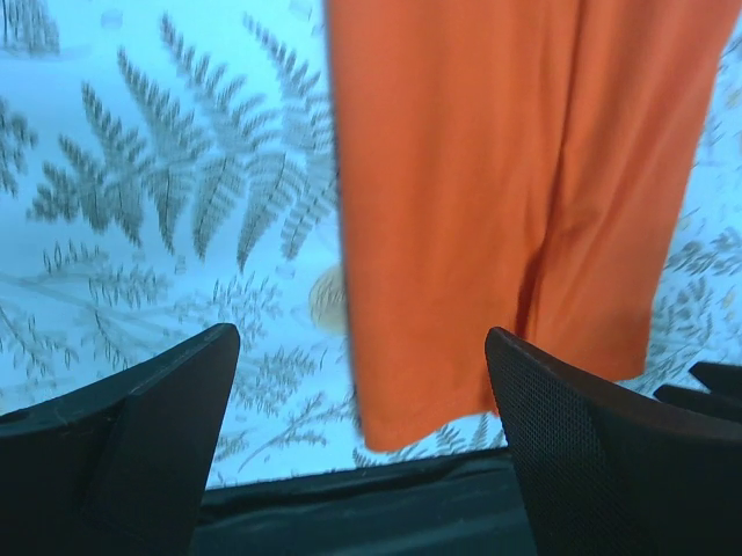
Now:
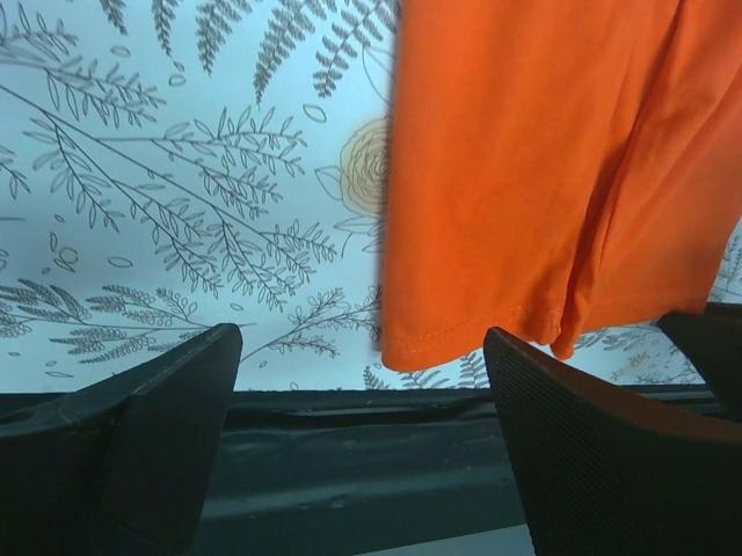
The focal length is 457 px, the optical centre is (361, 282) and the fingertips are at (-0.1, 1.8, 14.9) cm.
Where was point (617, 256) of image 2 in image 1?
[552, 335]
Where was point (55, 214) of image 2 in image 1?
[97, 373]
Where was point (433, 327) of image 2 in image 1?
[405, 410]
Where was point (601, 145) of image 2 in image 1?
[518, 258]
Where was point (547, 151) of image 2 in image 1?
[474, 269]
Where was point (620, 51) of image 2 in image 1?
[517, 194]
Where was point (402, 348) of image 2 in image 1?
[380, 433]
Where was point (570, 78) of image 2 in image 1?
[481, 218]
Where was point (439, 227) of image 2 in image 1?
[396, 337]
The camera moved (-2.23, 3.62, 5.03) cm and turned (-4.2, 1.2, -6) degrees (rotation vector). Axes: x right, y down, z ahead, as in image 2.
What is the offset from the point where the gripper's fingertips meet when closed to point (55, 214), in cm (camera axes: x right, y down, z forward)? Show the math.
In image 1: (97, 373)
Lens distortion: small
Corrected for the turn = (97, 373) rotated by (4.2, -1.2, 6) degrees = (80, 311)
Shift in y = 311 − 214 = 97 px
Pixels from centre = 311 − 282 = 29 px
Depth = (focal length × move down − pixels from centre × move ahead) / shift = (457 × 3.62 − 29 × 5.03) / 97 = (1654.34 − 145.87) / 97 = 1508.47 / 97 = 15.6 cm
Right of the camera ≈ -10.7 cm
Down from the camera ≈ -2.3 cm
From the fingertips = (right, down, depth) − fingertips = (-10.7, -2.3, 15.6) − (-0.1, 1.8, 14.9) = (-10.6, -4.1, 0.7) cm
Between the fingers? no
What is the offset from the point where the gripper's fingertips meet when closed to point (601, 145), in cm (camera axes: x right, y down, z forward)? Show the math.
In image 1: (518, 258)
Lens distortion: small
Corrected for the turn = (518, 258) rotated by (4.2, -1.2, 6) degrees = (512, 241)
Shift in y = 241 − 145 = 96 px
Pixels from centre = 241 − 282 = -41 px
Depth = (focal length × move down − pixels from centre × move ahead) / shift = (457 × 3.62 − (-41) × 5.03) / 96 = (1654.34 − (-206.23)) / 96 = 1860.57 / 96 = 19.4 cm
Right of the camera = (x − centre x) × depth / focal length = (601 − 361) × 19.4 / 457 = 10.2 cm
Down from the camera = (y − centre y) × depth / focal length = (145 − 282) × 19.4 / 457 = -5.8 cm
From the fingertips = (right, down, depth) − fingertips = (10.2, -5.8, 19.4) − (-0.1, 1.8, 14.9) = (10.3, -7.6, 4.5) cm
Between the fingers? no
